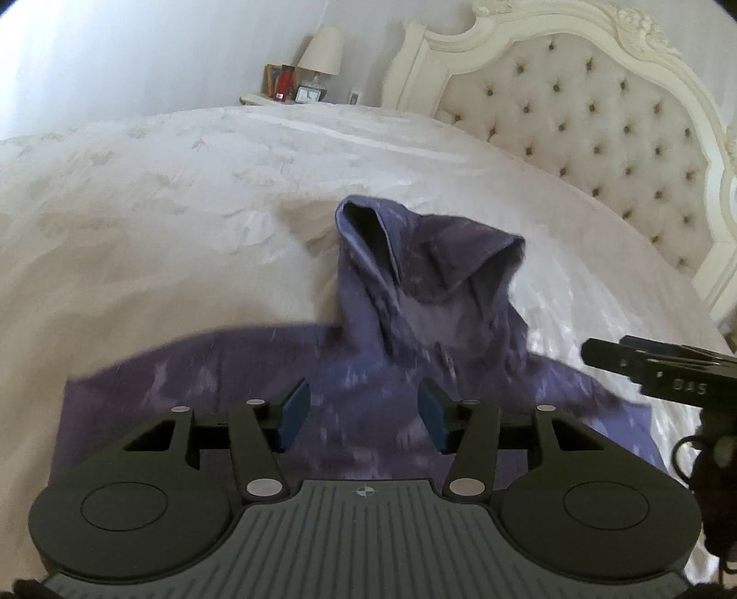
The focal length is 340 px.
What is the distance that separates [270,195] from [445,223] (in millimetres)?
210

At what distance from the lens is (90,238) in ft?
0.735

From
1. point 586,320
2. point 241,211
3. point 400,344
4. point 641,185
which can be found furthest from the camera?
point 641,185

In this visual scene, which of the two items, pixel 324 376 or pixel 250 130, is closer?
pixel 324 376

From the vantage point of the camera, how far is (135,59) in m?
0.751

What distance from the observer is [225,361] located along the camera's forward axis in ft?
0.614

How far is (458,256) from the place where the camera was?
339 millimetres

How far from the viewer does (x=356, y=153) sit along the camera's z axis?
62.5 centimetres

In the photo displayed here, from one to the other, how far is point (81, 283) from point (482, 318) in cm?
34.8

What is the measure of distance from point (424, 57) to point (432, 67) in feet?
0.213

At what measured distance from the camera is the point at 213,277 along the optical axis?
0.253 m

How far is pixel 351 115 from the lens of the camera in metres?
0.893

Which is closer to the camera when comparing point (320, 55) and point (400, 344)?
point (400, 344)

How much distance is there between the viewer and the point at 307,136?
2.012 feet

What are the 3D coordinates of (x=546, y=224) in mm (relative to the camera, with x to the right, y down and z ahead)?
(414, -190, 694)

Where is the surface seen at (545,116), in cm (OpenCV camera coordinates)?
(65.5, -69.5, 98.6)

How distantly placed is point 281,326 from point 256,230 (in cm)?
14.0

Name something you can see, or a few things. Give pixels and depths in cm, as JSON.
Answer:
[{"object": "tufted cream headboard", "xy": [599, 115], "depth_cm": 86.3}]
